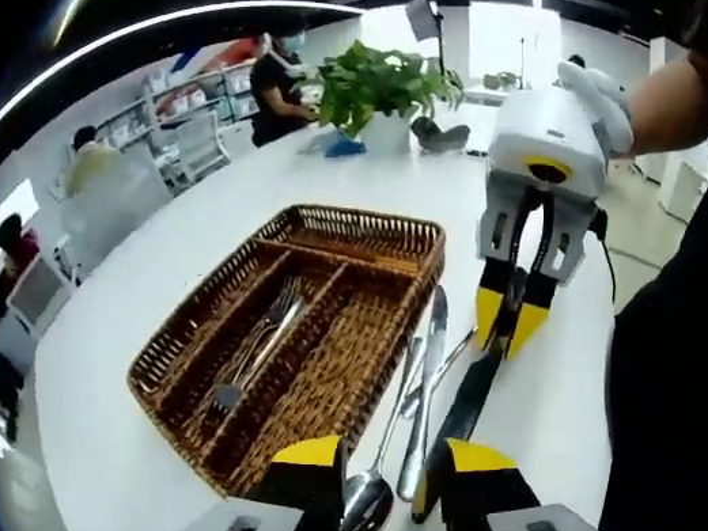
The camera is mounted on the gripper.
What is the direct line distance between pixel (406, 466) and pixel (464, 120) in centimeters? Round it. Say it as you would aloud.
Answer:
one hundred twenty-six centimetres
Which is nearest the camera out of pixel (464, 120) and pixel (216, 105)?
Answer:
pixel (464, 120)
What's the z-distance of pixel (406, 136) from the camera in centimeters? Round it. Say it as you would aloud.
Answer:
seventy-two centimetres
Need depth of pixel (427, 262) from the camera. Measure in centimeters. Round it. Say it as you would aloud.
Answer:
twenty-eight centimetres
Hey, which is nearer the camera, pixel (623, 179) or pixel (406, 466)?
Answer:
pixel (406, 466)
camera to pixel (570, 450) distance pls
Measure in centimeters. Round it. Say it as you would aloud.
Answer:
fifteen centimetres
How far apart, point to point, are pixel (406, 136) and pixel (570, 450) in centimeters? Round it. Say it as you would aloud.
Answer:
seventy-six centimetres
